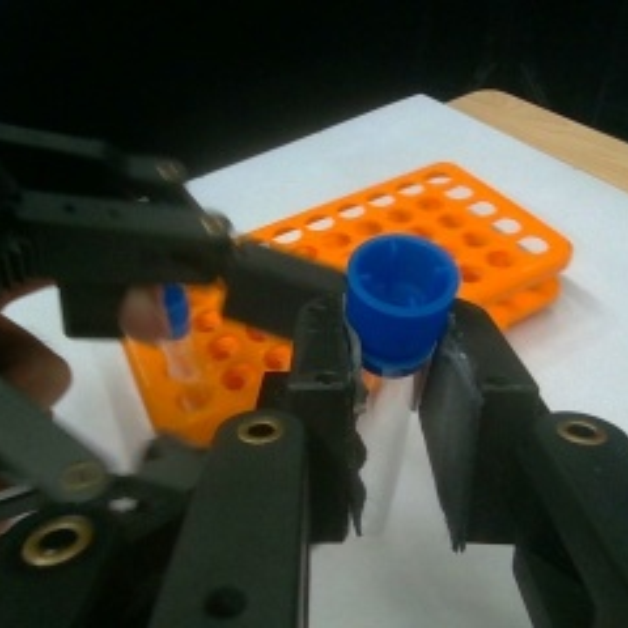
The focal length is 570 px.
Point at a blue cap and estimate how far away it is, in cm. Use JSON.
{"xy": [404, 273], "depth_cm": 7.7}
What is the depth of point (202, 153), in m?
1.005
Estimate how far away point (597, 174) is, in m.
0.487
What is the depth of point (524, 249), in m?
0.319
